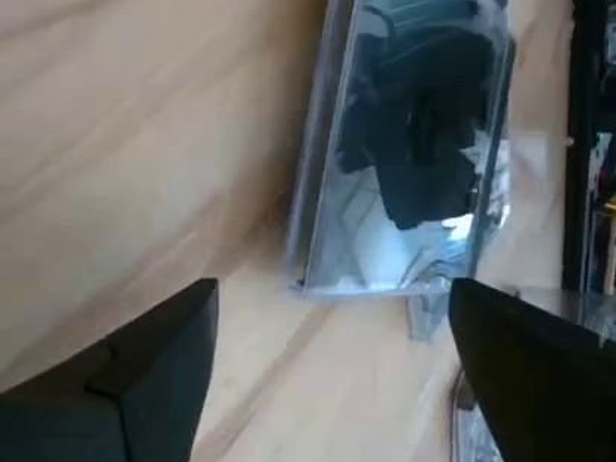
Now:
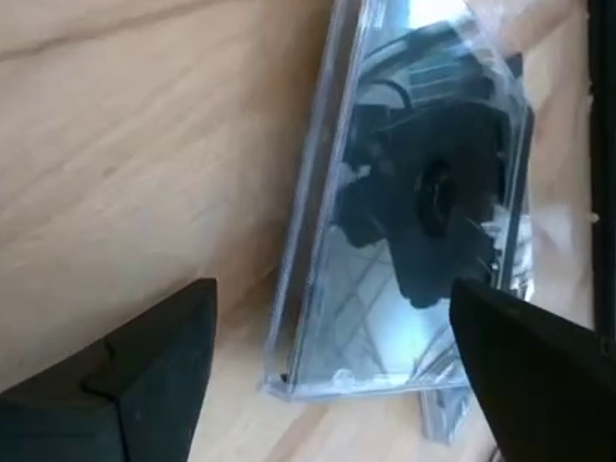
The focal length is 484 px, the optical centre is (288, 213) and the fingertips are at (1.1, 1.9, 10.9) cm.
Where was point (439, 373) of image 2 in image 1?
[424, 283]
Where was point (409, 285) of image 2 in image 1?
[394, 208]
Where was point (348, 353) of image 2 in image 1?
[343, 268]
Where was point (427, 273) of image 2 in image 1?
[411, 197]
